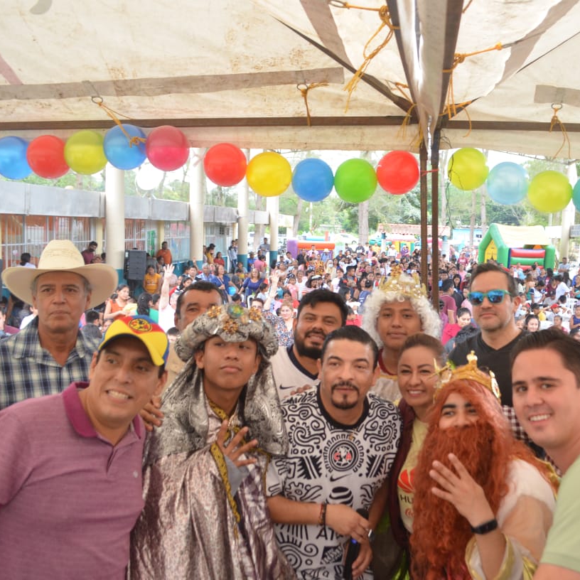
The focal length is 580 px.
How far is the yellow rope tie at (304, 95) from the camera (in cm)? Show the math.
Opposite edges: (311, 82), (311, 125)
True size ≈ 26.3 cm
Size in pixels = 125 − 82 = 43 px
Depth = focal length × true size ÷ size in pixels = 580 × 26.3 ÷ 43 = 354.7 cm
